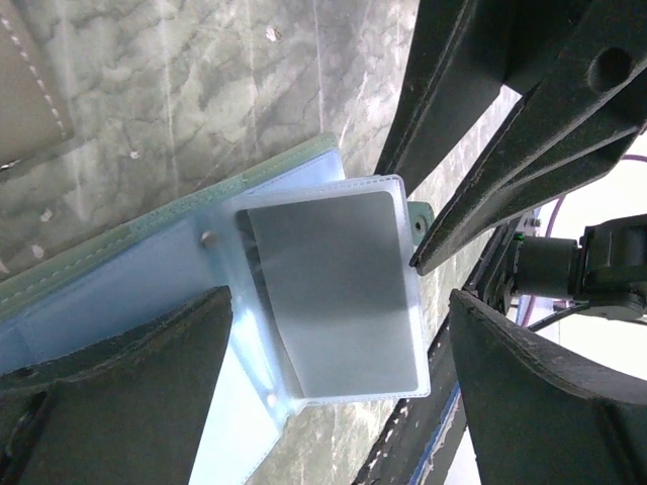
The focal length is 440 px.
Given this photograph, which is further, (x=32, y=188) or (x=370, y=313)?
(x=370, y=313)

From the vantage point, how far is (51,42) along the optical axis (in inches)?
4.38

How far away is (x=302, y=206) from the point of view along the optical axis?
14.6cm

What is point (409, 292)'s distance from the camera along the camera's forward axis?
0.498 ft

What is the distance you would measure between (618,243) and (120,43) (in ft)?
1.32

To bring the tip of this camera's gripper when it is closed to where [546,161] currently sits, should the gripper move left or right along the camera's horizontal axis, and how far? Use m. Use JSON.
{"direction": "right", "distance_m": 0.062}

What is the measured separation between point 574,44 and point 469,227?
0.06 meters

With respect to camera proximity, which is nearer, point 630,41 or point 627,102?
point 630,41

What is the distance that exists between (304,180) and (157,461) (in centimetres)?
11.7

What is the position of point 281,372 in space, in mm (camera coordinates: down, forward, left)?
(52, 177, 17)

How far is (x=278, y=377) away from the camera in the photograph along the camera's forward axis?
0.580 feet

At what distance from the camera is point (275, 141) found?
0.571ft

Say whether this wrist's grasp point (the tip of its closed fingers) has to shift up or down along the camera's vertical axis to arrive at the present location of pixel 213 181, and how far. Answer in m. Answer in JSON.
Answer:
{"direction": "up", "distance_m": 0.039}

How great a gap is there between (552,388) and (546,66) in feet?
0.40

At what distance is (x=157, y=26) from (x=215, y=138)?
0.04 m

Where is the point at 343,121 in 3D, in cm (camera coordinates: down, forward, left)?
(-5.8, 20.9, -1.0)

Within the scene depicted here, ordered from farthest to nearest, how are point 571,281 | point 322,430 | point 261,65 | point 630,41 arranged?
point 571,281, point 322,430, point 261,65, point 630,41

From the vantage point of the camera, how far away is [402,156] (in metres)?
0.14

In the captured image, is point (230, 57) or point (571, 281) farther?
point (571, 281)

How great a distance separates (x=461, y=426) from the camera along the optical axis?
14.55 inches

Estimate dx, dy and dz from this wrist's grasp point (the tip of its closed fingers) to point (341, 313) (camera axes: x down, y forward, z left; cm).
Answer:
(0.8, 1.2, -0.2)

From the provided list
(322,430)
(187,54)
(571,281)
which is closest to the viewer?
(187,54)

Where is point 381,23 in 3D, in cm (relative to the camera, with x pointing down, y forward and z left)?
(-11.6, 23.0, -3.1)

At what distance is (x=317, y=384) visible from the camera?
17.8cm

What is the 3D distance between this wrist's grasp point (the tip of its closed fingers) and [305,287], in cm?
1.5

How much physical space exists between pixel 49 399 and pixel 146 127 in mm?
89

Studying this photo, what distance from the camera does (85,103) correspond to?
0.12 metres
